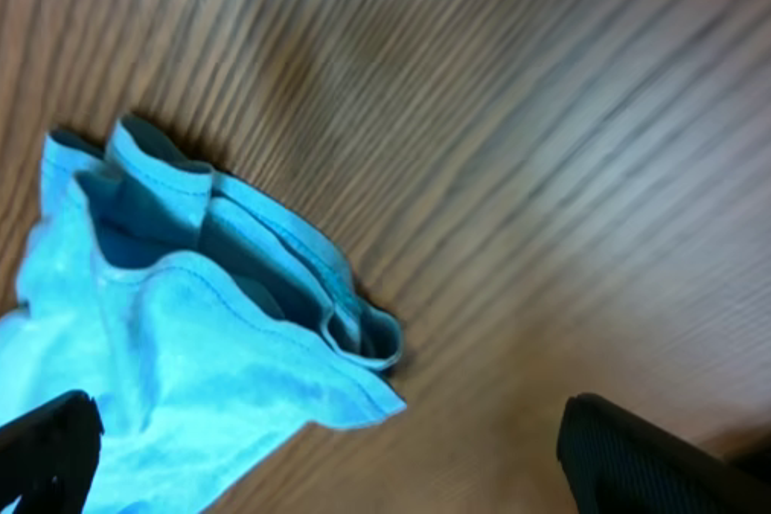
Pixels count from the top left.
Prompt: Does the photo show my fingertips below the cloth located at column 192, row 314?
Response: Yes.

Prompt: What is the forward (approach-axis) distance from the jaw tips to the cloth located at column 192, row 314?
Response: Roughly 8.6 cm ahead of the tips.

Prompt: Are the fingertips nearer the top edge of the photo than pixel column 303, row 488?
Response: Yes.

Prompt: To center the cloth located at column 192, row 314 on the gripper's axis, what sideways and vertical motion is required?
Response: The in-plane displacement from the gripper axis to the cloth located at column 192, row 314 amounts to 5.2 cm to the left and 3.4 cm down.

